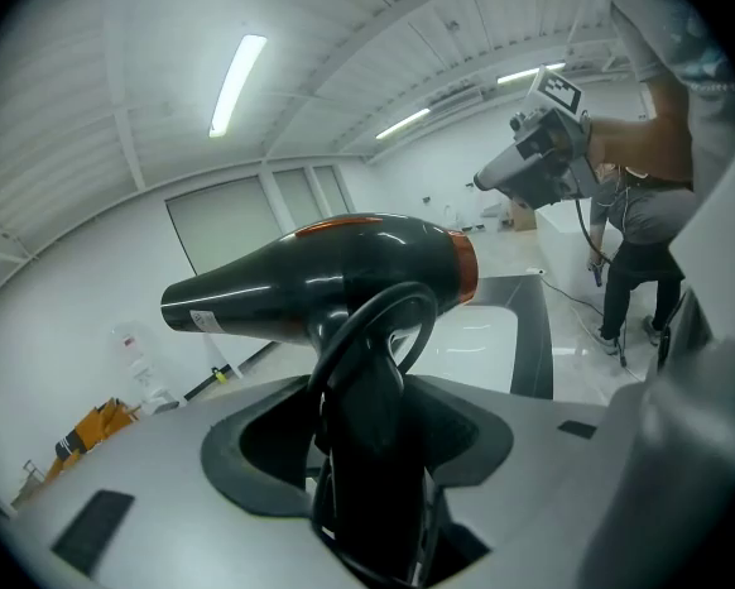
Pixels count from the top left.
Q1. Estimate the camera's range to the spot at pixel x=470, y=185. I need it in feet. Roughly is fine. Say it as you would aloud.
A1. Ten feet.

Q2. Is it the spot at pixel x=233, y=378 or the spot at pixel x=513, y=374 that's farther from the camera?
A2. The spot at pixel x=233, y=378.

Q3. Is it the spot at pixel x=423, y=177 or the spot at pixel x=211, y=376 that's farther from the camera?
A3. The spot at pixel x=423, y=177.

